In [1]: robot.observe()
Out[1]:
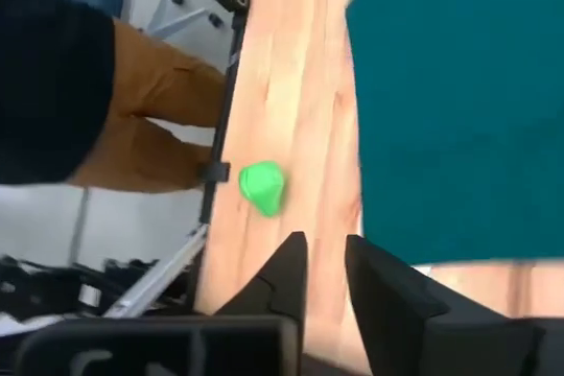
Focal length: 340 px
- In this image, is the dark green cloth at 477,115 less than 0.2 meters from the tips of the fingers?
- No
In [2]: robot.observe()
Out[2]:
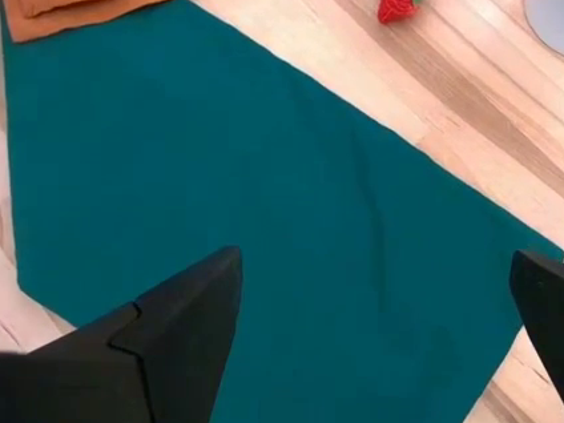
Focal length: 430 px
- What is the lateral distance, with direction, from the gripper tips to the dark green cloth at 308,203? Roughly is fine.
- Left: 0.03 meters
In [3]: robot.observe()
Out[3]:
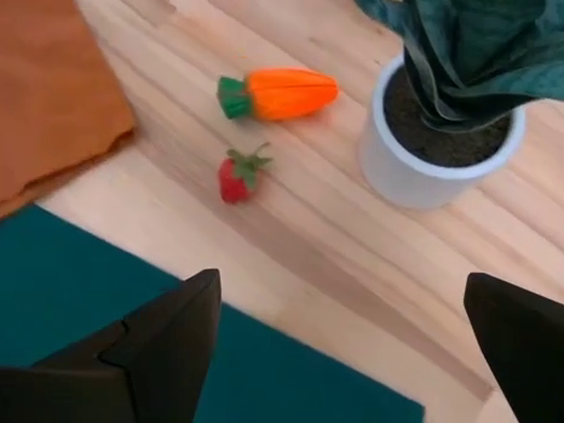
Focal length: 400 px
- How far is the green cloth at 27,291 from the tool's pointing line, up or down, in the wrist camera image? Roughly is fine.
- Down: 0.10 meters
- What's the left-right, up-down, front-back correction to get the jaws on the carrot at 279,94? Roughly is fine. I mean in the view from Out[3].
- Left: 0.03 meters, up: 0.04 meters, forward: 0.21 meters
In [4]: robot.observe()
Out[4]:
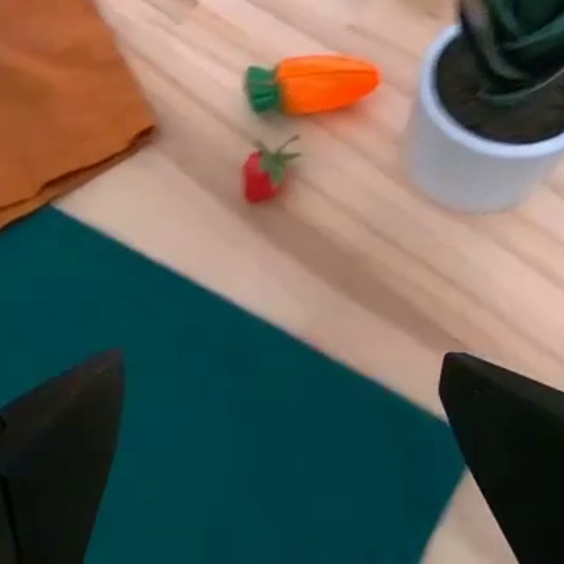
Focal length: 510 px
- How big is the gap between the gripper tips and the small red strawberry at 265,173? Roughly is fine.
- 0.24 meters
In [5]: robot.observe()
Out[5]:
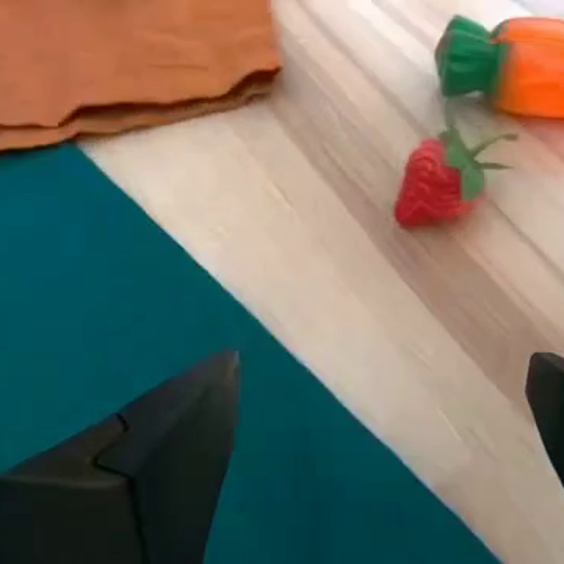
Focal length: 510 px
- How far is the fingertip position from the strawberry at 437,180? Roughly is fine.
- 0.10 meters
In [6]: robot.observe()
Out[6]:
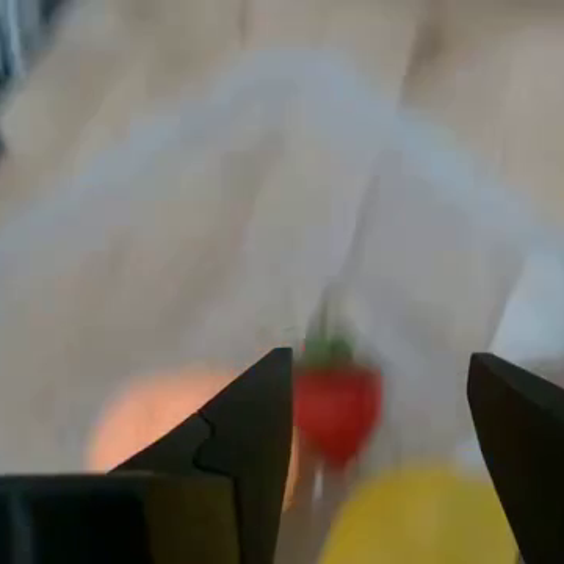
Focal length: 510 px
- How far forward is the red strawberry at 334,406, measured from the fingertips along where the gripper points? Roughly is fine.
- 0.03 meters
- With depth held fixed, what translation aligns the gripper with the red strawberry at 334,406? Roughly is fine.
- Left: 0.01 meters, down: 0.03 meters
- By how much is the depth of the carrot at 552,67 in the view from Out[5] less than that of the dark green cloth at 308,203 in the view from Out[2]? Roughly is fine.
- 0.09 meters
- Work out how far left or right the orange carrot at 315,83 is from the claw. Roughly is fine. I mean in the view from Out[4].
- Right: 0.05 meters
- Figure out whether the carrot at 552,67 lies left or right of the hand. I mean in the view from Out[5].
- Right
